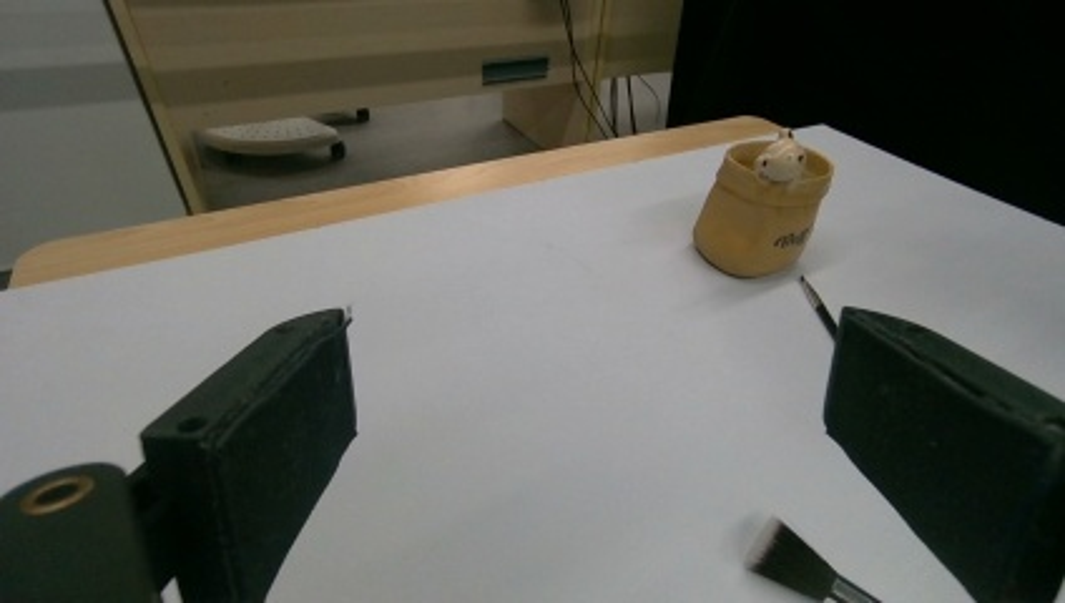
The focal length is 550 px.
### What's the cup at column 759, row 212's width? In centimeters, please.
About 7.3 cm

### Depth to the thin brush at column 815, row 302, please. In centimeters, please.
About 38.0 cm

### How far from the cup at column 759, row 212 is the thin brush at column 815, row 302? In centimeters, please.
About 7.6 cm

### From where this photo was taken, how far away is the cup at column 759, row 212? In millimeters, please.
About 368 mm

